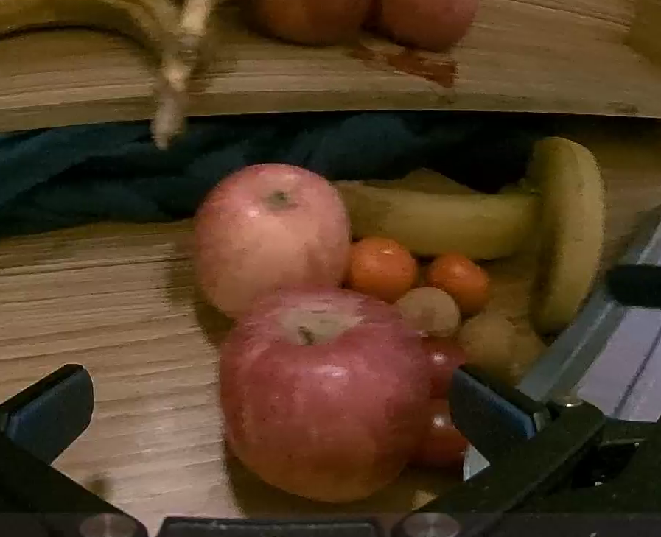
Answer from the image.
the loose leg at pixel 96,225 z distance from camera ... not in this picture
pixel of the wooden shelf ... 523,83
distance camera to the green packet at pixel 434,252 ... green packet not found
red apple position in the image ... 317,392
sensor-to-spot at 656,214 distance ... 323 millimetres
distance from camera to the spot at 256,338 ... 156 millimetres
